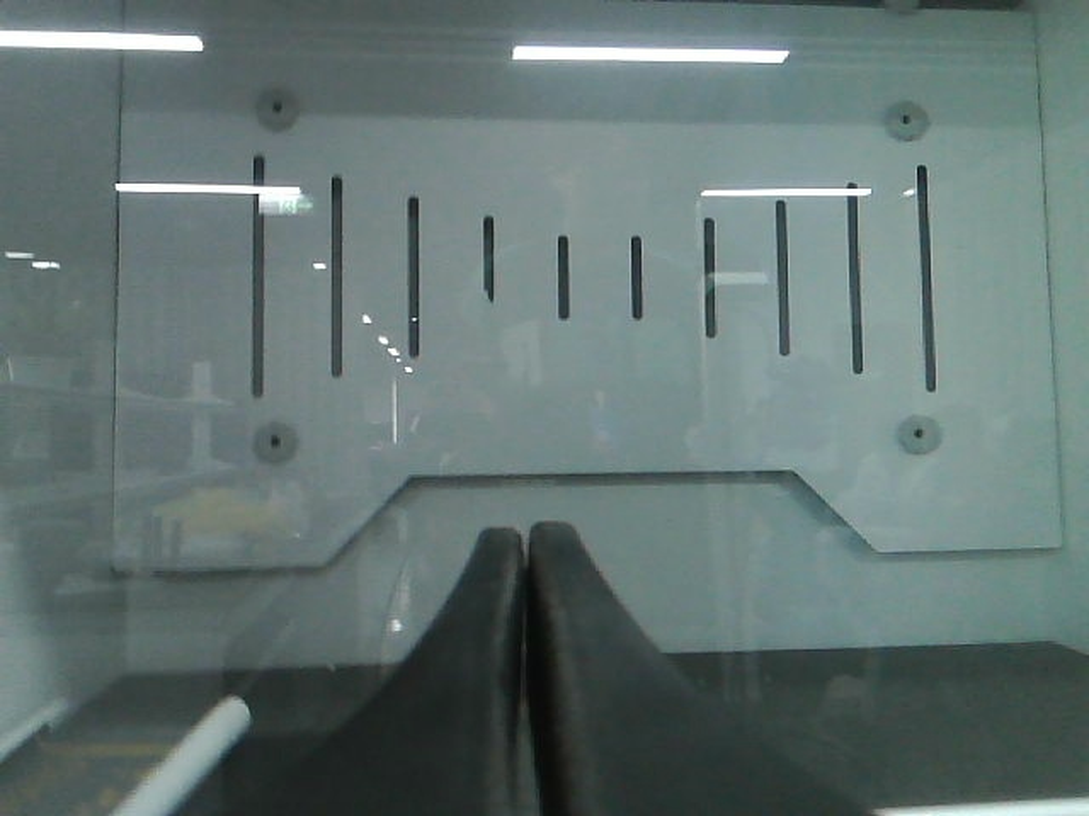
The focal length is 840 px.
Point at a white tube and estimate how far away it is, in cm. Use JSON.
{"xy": [179, 767], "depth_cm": 69.0}
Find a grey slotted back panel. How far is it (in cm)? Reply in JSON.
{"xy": [562, 340], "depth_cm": 110.5}
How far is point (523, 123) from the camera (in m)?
1.124
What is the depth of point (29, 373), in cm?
87.3
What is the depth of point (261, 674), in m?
1.055
